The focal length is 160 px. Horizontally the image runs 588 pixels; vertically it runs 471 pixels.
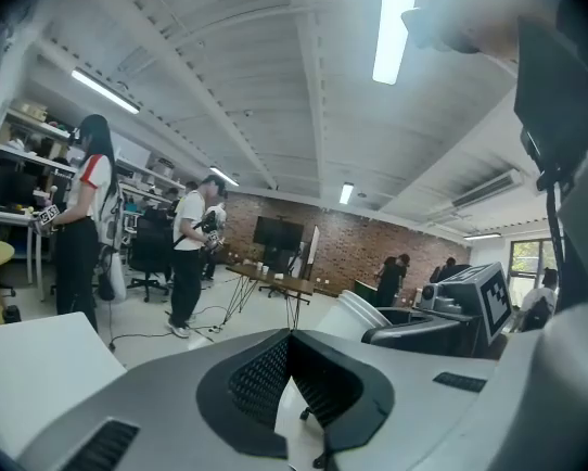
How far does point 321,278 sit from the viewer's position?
458.5cm

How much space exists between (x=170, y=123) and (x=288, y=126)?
2.39 m

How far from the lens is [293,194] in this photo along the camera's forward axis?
195.23 inches

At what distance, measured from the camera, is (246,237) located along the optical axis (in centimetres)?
503.5

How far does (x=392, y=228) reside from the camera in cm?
441.1

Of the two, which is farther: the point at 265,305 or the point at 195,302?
the point at 265,305

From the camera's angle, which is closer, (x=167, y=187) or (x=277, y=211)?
(x=167, y=187)

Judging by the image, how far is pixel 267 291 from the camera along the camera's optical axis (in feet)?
11.73

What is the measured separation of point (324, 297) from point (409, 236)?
10.078 ft

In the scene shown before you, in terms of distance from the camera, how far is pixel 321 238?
4702mm

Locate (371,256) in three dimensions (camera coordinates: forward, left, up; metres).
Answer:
(4.412, -2.205, -0.585)

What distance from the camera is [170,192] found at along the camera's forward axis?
9.888 feet

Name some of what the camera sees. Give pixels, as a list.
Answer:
- cup (355,313)

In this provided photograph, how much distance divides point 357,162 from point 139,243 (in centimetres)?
369.0

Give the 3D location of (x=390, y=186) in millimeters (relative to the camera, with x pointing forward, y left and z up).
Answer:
(3244, -2076, 1091)

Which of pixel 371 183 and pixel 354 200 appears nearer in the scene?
pixel 371 183

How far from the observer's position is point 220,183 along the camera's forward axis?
5.257ft

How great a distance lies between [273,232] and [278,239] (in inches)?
7.77
